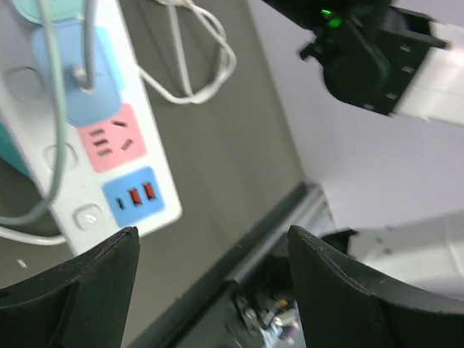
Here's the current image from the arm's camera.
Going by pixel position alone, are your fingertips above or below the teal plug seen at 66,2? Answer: Below.
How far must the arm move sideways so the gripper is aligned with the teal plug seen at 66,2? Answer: Left by 2.6 inches.
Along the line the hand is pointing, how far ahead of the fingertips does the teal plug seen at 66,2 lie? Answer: Roughly 3.1 inches.
